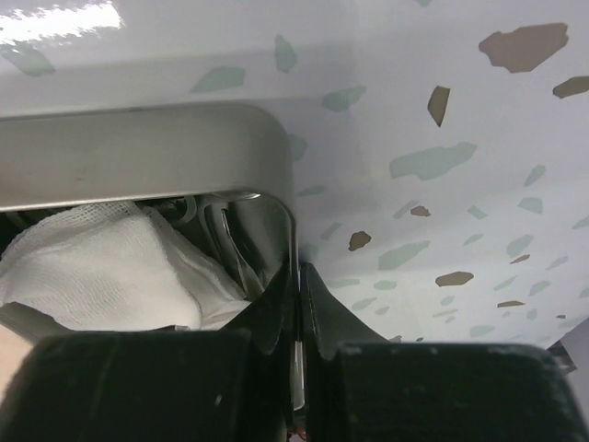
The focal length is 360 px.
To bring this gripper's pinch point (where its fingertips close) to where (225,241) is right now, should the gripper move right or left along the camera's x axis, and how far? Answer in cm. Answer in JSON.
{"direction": "left", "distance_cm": 2.6}

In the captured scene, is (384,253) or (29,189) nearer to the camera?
(29,189)

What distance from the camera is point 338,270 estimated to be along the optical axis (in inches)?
6.17

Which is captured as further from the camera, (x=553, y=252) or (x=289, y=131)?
(x=553, y=252)

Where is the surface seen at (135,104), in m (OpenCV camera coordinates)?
(-0.040, -0.030, 0.087)

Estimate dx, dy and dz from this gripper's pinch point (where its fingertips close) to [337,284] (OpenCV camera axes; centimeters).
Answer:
(1.8, 0.8, 1.7)

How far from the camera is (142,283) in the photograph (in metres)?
0.12

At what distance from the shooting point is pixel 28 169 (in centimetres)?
8.1

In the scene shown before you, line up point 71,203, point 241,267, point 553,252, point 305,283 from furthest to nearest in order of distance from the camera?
point 553,252 → point 241,267 → point 305,283 → point 71,203

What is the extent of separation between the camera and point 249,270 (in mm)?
140

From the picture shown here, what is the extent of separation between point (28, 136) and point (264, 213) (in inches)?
2.58

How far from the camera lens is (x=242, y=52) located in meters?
0.08

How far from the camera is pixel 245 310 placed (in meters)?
0.09

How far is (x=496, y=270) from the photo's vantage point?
0.566 feet

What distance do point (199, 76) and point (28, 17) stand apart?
33mm

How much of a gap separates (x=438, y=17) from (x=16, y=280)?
0.13 metres

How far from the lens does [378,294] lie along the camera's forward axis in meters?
0.18

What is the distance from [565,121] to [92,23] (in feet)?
0.41

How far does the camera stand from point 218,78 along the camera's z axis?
0.08m

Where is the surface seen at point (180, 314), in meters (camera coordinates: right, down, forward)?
(-0.044, 0.032, 0.130)

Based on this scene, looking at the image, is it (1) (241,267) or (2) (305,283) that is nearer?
(2) (305,283)

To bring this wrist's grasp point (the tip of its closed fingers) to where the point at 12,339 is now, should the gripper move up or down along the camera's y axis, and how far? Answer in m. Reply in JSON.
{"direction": "down", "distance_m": 0.033}

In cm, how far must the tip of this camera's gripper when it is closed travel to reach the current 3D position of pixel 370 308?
6.2

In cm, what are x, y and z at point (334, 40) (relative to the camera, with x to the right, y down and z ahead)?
(0.7, -4.1, 8.0)

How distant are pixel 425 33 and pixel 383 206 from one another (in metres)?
0.06

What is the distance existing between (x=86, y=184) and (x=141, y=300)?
0.06 m

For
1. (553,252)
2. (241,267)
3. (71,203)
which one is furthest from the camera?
(553,252)
